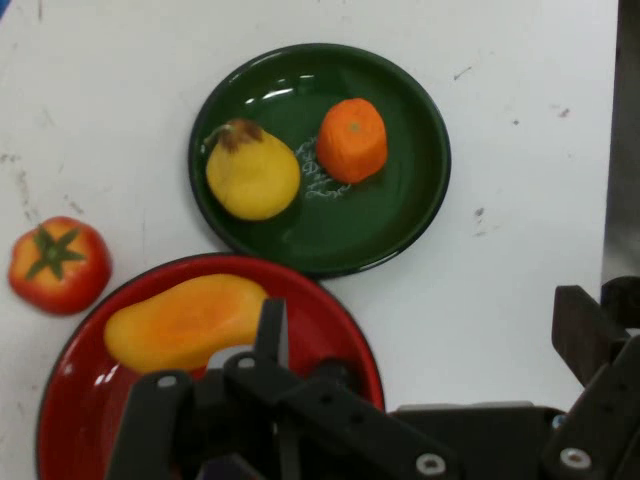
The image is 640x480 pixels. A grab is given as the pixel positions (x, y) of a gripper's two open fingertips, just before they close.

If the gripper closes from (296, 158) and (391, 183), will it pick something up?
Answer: No

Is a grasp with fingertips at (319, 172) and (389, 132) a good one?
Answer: Yes

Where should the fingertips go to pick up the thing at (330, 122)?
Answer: [[306, 142], [398, 153]]

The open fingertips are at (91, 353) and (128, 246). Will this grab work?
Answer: No

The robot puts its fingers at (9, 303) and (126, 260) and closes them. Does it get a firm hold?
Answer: Yes

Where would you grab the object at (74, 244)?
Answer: [[20, 313], [110, 228]]

